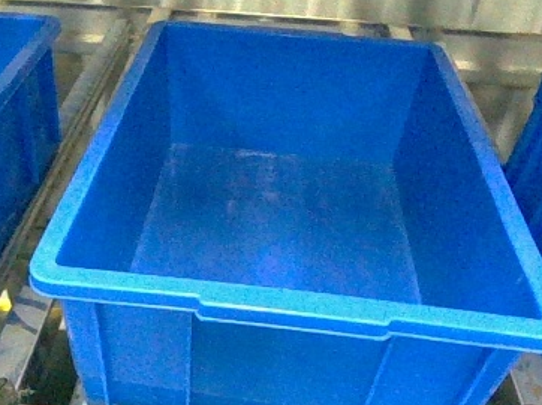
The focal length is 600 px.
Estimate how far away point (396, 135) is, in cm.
79.5
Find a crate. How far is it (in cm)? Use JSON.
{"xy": [288, 245], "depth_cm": 68.1}
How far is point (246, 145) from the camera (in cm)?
83.3
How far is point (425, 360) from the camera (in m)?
0.396
